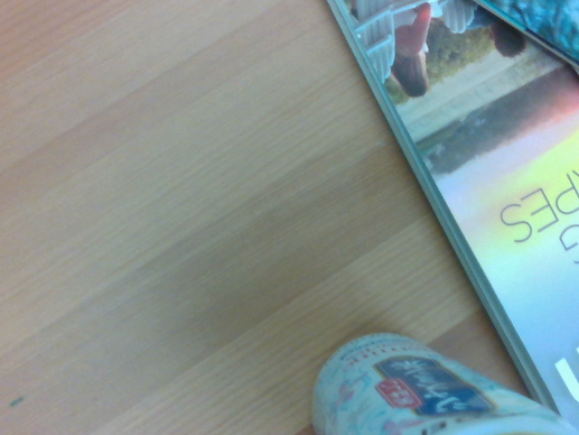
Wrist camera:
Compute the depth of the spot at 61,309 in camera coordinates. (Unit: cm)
Around 24.9 cm.
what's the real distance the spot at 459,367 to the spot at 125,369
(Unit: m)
Around 0.122 m.
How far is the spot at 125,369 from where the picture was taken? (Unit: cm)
Around 24.9 cm.
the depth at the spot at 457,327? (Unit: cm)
Around 26.1 cm.
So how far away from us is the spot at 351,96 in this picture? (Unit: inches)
Around 10.3 in.
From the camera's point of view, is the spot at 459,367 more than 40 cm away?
No.
